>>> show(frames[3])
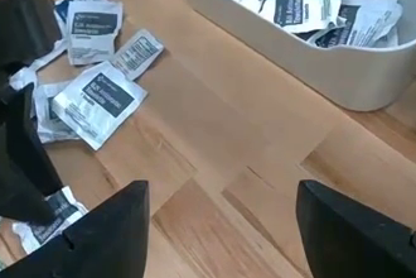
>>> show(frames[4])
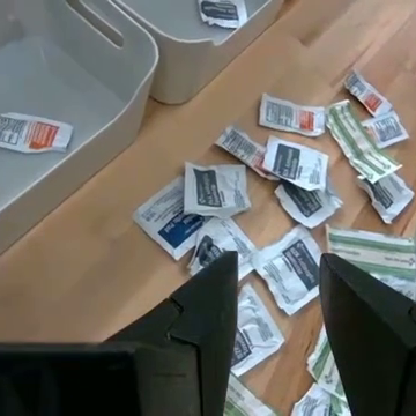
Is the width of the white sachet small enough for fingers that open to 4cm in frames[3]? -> No.
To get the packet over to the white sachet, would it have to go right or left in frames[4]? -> Right.
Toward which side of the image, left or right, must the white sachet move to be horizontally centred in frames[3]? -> Right.
